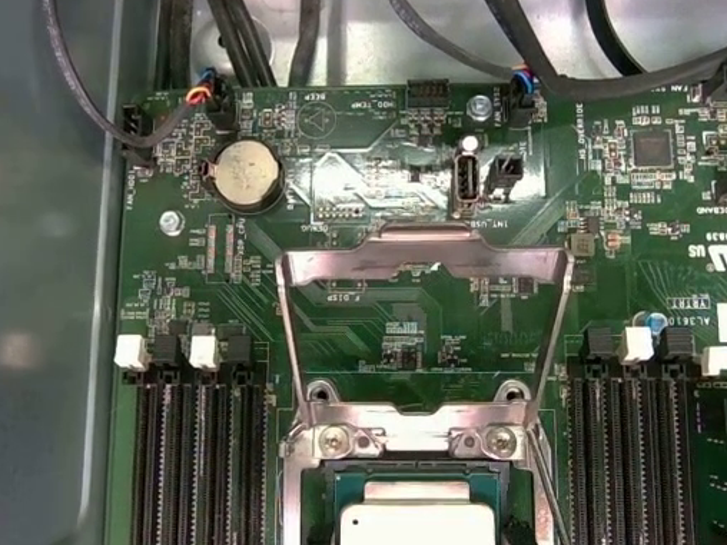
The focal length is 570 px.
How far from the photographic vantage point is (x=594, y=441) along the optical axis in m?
0.154

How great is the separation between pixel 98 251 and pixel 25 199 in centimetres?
3.3

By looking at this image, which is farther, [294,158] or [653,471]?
[294,158]

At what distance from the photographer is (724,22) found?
19.2 cm

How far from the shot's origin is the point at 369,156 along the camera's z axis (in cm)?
17.6

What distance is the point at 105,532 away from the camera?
0.158 m

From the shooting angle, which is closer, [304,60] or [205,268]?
[205,268]

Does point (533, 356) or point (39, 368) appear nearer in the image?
point (39, 368)

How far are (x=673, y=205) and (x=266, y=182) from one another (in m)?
0.121

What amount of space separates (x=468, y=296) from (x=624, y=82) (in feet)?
0.255

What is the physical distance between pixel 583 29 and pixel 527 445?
0.139 metres

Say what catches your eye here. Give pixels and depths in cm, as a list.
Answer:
- cpu cover (425, 246): 11.3 cm

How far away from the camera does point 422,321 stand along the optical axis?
166 millimetres

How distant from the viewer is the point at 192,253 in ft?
0.569

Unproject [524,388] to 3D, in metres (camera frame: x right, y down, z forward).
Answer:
(0.046, 0.033, 0.160)

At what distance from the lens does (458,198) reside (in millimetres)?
161

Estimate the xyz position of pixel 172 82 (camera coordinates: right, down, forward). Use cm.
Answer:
(-6.6, -6.5, 20.0)

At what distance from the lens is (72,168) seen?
0.156 metres
